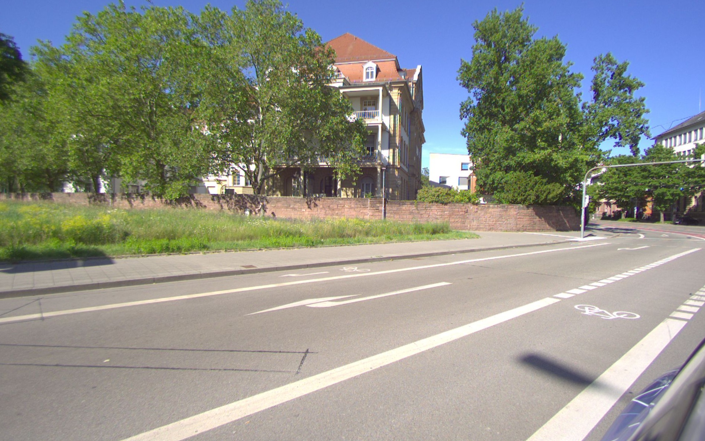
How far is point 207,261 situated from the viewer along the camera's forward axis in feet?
32.3

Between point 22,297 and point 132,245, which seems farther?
point 132,245

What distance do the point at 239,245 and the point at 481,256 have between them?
876 cm

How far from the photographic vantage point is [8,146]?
112 ft

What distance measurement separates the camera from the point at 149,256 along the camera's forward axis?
33.7ft

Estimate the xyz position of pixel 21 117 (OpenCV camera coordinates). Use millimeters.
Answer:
(-29887, -8995, 32873)

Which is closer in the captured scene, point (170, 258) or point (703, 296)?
point (703, 296)

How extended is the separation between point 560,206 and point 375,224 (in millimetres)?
23583

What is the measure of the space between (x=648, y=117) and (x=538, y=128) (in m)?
7.56

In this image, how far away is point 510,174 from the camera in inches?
1333

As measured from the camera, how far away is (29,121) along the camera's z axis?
34.7 m

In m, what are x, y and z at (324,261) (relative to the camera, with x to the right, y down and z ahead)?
(-0.84, 1.18, 10.99)

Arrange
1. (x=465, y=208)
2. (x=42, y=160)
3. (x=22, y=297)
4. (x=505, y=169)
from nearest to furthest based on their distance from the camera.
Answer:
(x=22, y=297), (x=465, y=208), (x=505, y=169), (x=42, y=160)

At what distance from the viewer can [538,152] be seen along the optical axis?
3163 cm

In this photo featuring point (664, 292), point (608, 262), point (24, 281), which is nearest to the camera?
point (24, 281)

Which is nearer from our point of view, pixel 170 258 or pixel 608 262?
pixel 170 258

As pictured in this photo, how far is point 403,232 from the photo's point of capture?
20446mm

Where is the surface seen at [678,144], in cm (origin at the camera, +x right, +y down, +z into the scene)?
(7012, -1568, 8061)

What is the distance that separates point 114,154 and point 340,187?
74.3ft

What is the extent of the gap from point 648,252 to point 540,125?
1831 cm

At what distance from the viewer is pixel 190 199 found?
34.6m

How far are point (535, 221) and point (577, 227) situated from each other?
7786 mm

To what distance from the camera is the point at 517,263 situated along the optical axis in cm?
1210
